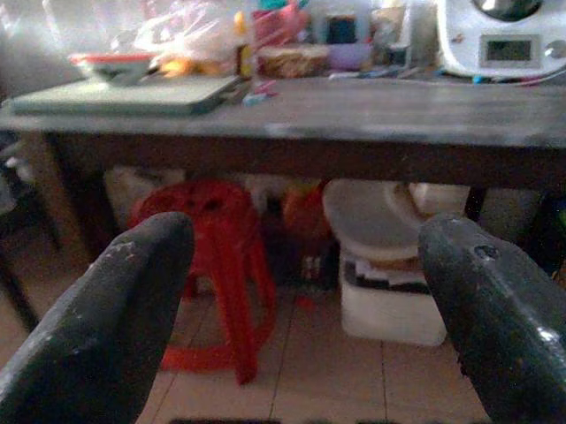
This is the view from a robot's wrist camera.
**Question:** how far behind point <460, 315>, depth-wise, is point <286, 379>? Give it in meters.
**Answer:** 0.848

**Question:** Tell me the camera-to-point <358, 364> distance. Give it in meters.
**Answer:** 0.959

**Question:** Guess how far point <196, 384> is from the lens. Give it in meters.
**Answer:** 0.915

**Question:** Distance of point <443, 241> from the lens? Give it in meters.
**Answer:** 0.088

